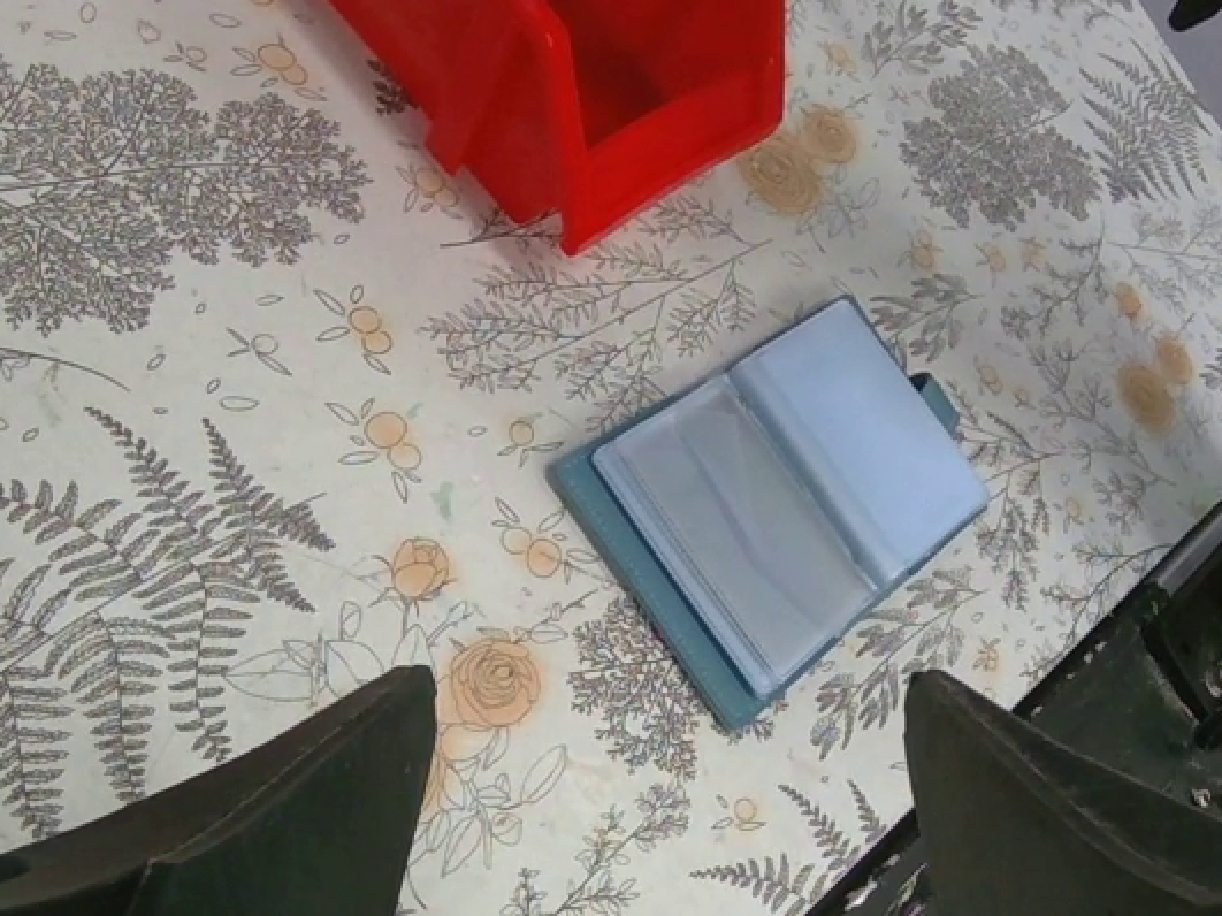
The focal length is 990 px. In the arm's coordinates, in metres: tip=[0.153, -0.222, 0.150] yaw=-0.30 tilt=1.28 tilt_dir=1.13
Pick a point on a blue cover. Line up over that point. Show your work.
Blue cover: pixel (576, 477)
Spot straight below the gripper: (440, 803)
Offset right in the image: about 0.032 m
Offset up in the image: about 0.103 m
Image right, in the arm's axes = (cos(yaw), sin(yaw)) = (cos(-0.30), sin(-0.30)) = (0.955, -0.296)
Image up, in the arm's axes = (-sin(yaw), cos(yaw)) = (0.296, 0.955)
Move = offset right * image right + offset up * image up = 0.032 * (0.955, -0.296) + 0.103 * (0.296, 0.955) = (0.061, 0.089) m
New position = tip + move = (0.153, -0.222) + (0.061, 0.089) = (0.214, -0.133) m
Length of the move = sqrt(0.061^2 + 0.089^2) = 0.108 m
Lined up before moving (within 0.02 m)? 0.108 >= 0.02, so no
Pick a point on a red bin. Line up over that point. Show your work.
Red bin: pixel (514, 63)
Spot straight below the gripper: (440, 803)
Offset right in the image: about -0.014 m (measured parallel to the ground, though from here the point appears right of the landing spot)
Offset up in the image: about 0.201 m
Image right, in the arm's axes = (cos(yaw), sin(yaw)) = (cos(-0.30), sin(-0.30)) = (0.955, -0.296)
Image up, in the arm's axes = (-sin(yaw), cos(yaw)) = (0.296, 0.955)
Move = offset right * image right + offset up * image up = -0.014 * (0.955, -0.296) + 0.201 * (0.296, 0.955) = (0.046, 0.196) m
New position = tip + move = (0.153, -0.222) + (0.046, 0.196) = (0.199, -0.026) m
Length of the move = sqrt(0.046^2 + 0.196^2) = 0.201 m
Lined up before moving (within 0.02 m)? 0.201 >= 0.02, so no
